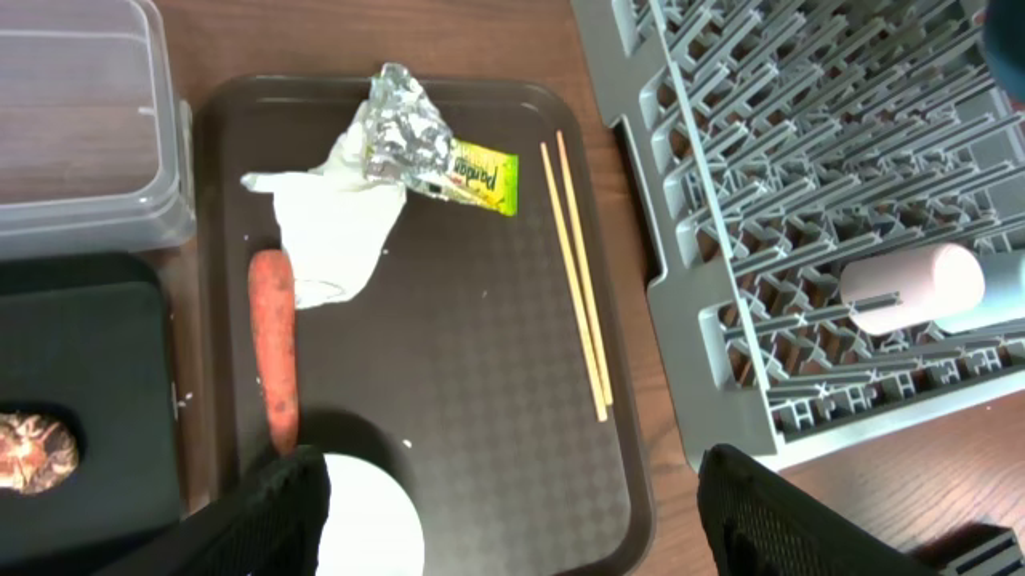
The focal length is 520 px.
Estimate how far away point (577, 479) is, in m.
0.397
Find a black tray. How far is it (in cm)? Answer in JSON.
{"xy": [88, 368], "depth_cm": 32.1}
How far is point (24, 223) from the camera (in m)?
0.259
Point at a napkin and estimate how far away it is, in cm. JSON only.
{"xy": [338, 232], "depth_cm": 37.6}
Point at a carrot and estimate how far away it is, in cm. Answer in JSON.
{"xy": [276, 343], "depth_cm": 33.7}
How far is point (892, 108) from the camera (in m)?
0.557
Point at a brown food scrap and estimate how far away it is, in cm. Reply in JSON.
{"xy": [28, 453], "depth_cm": 29.0}
